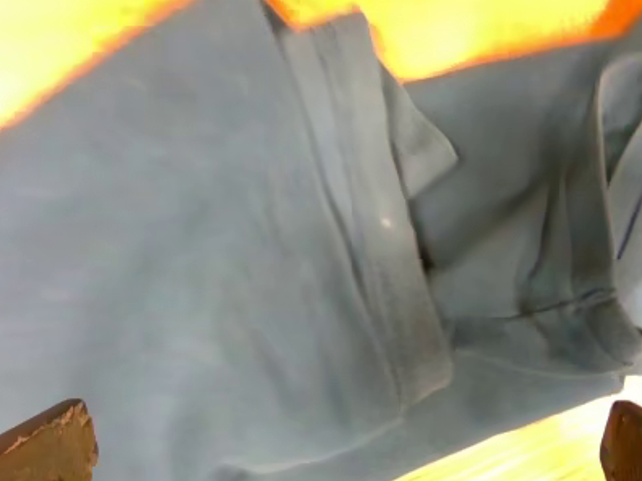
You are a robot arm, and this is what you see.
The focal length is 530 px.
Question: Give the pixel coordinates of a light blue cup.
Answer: no light blue cup in this image

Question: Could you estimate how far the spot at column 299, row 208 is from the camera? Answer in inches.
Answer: 9 in

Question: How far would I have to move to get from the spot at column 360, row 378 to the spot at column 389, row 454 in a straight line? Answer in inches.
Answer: 2 in

